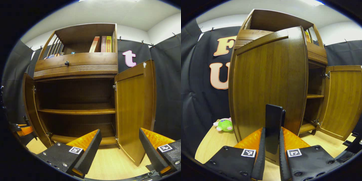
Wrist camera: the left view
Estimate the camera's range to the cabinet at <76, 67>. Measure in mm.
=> 452
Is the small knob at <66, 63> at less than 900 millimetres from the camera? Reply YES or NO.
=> YES.
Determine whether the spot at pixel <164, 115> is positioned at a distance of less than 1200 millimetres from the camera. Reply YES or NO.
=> YES.
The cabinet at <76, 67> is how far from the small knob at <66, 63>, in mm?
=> 68
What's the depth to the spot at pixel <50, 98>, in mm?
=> 738
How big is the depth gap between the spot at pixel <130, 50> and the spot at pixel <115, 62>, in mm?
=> 555
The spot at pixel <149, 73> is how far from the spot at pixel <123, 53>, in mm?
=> 1043
